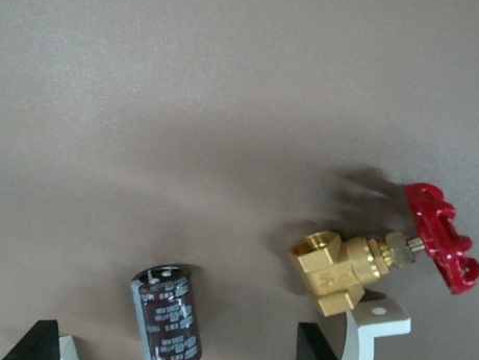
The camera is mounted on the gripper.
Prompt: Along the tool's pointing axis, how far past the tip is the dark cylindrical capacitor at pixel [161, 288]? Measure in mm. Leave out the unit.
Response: 26

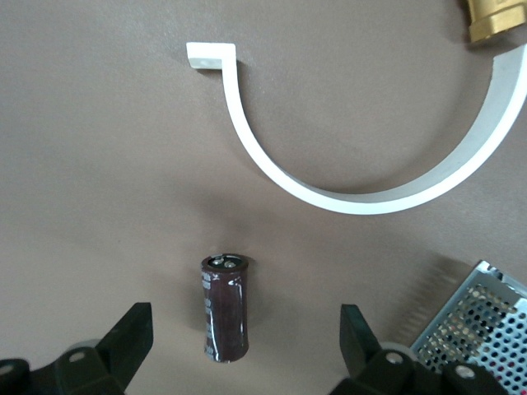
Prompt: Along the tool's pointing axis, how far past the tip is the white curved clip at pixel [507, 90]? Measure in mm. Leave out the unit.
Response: 17

